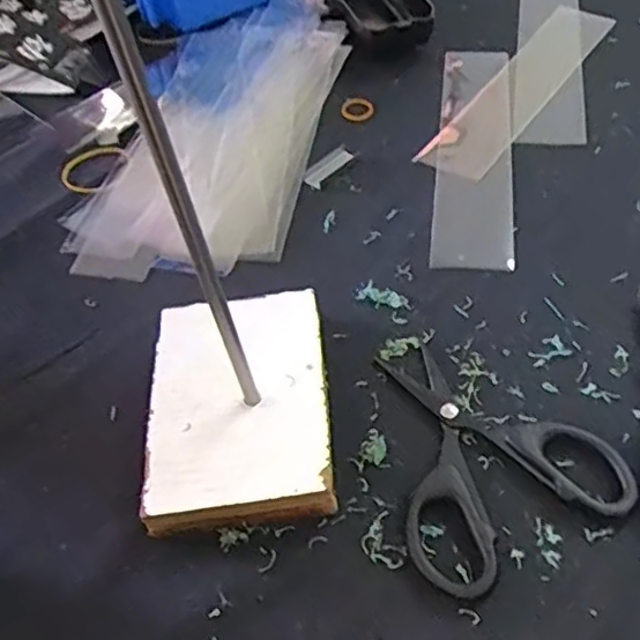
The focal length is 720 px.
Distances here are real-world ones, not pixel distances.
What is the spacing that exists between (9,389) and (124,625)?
0.131m

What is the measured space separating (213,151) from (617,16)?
0.297 meters

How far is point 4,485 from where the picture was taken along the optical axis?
290 mm

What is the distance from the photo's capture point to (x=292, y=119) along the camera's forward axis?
17.03 inches

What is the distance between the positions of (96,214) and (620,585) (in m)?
0.308

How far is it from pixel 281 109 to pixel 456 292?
17.8 centimetres

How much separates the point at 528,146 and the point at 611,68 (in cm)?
10.0

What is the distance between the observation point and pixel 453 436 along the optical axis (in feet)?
0.924

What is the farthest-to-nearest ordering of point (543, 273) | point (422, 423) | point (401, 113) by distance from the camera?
point (401, 113), point (543, 273), point (422, 423)

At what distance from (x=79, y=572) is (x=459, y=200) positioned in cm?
25.3

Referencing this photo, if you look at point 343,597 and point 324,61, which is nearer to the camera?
point 343,597

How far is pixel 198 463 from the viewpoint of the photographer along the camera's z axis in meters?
0.268

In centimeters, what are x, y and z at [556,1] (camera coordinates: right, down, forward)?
(16.7, -22.4, 50.6)

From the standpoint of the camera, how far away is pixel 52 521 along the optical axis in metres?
0.274

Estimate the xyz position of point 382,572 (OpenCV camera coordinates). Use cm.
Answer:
(2.2, 9.0, 25.1)

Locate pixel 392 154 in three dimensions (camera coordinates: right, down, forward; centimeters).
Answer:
(4.1, -9.3, 40.2)

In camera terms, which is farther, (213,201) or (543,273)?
(213,201)

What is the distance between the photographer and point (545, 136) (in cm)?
40.9

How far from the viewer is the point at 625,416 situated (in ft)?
0.926

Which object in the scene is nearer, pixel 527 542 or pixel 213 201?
pixel 527 542

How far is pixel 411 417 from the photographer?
0.951ft

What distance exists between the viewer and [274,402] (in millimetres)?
282

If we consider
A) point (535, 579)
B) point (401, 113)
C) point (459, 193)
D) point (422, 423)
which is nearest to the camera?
point (535, 579)
